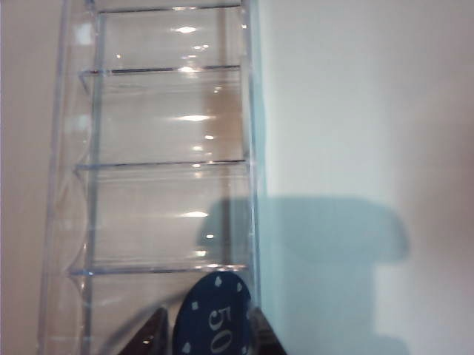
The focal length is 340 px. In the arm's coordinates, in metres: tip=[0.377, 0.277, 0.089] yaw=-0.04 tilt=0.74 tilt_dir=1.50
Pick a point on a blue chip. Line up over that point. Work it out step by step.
Blue chip: pixel (212, 319)
Where the gripper would land: (212, 300)
Offset right in the image ≈ 0.000 m
Offset up in the image ≈ -0.005 m
Image right, in the arm's axes = (cos(yaw), sin(yaw)) = (cos(-0.04), sin(-0.04)) = (0.999, -0.040)
Image up, in the arm's axes = (-sin(yaw), cos(yaw)) = (0.040, 0.999)
Move = offset right × image right + offset up × image up = 0.000 × (0.999, -0.040) + (-0.005) × (0.040, 0.999) = (0.000, -0.005) m
Goal = tip + move = (0.377, 0.277) + (0.000, -0.005) = (0.377, 0.272) m
Distance to move = √(0.000² + (-0.005)²) = 0.005 m
Lined up before the move (within 0.02 m)? 0.005 < 0.02, so yes
